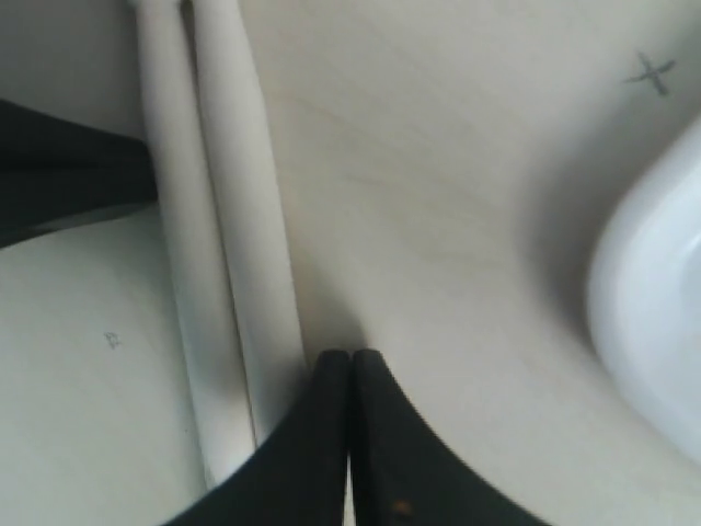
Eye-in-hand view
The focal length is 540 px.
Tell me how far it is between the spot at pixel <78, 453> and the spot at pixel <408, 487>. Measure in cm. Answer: 11.4 centimeters
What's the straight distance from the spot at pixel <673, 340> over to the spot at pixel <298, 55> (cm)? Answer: 9.7 centimeters
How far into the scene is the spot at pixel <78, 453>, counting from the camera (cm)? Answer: 14.5 centimeters
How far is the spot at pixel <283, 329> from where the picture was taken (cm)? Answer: 12.0 centimeters
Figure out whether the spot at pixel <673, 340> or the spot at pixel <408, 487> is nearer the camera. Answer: the spot at pixel <408, 487>
